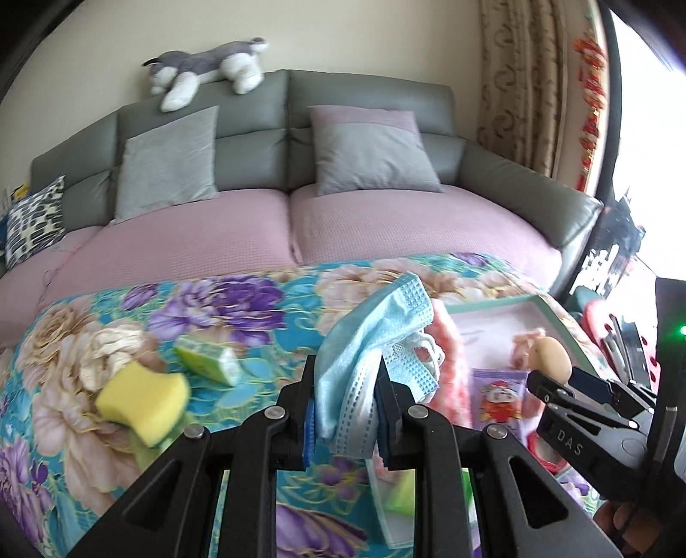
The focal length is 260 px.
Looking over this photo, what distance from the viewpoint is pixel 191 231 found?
1.716ft

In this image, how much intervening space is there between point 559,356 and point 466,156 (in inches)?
43.72

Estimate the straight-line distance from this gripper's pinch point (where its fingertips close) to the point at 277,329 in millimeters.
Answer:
197

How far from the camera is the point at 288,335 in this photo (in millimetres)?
305

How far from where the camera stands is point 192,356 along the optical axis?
22.3 cm

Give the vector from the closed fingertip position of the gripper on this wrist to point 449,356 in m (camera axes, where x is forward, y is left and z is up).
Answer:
(0.100, -0.102, -0.022)

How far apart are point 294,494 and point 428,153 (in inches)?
45.04

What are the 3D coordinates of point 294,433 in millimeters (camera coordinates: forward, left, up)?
(71, 14, -42)

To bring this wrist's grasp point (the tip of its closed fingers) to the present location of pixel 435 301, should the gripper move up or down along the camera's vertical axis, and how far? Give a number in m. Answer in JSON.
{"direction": "up", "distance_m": 0.029}

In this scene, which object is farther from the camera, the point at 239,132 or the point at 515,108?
the point at 515,108

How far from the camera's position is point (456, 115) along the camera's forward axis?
118.1cm

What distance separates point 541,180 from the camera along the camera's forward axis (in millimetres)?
691

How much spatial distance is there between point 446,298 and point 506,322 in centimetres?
9.7

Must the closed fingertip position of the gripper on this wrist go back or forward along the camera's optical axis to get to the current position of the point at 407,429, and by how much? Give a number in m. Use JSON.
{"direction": "back", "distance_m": 0.057}

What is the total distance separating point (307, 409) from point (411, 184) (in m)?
0.81

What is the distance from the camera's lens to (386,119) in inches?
29.92

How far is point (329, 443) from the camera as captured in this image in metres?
0.09

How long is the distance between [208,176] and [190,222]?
25.1 cm

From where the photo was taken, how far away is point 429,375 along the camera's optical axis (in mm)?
123

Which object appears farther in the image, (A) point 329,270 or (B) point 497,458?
(A) point 329,270

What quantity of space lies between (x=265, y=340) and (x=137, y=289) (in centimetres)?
29.0

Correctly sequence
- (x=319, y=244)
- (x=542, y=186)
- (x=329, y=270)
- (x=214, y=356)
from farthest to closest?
(x=542, y=186) → (x=319, y=244) → (x=329, y=270) → (x=214, y=356)

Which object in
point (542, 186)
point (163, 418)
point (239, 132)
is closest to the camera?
point (163, 418)

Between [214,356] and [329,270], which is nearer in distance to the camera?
[214,356]

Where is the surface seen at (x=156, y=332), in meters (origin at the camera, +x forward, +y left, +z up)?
(0.290, 0.251, -0.050)

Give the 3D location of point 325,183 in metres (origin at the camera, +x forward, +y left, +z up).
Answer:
(0.725, 0.049, 0.327)

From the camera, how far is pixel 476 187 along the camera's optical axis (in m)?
0.91
